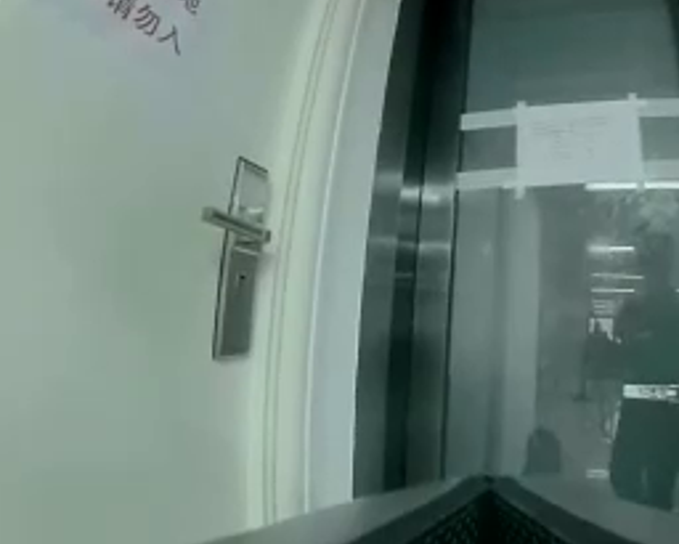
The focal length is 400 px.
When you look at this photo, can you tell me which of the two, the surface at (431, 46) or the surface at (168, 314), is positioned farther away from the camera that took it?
The surface at (431, 46)
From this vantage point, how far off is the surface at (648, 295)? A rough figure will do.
0.70 metres
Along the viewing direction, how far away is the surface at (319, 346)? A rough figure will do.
0.80 metres
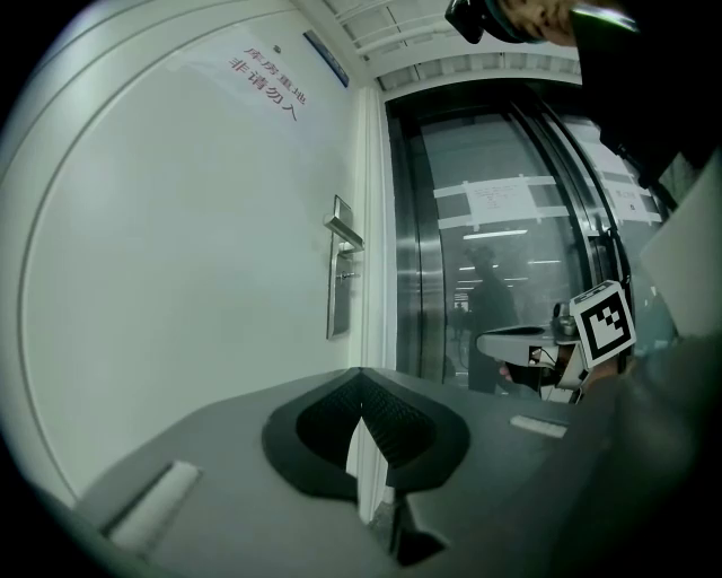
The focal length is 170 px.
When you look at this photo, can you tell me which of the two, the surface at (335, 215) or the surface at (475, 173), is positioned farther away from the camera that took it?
The surface at (475, 173)
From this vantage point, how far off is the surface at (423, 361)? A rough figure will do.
0.68 metres
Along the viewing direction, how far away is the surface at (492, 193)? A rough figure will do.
0.63 metres
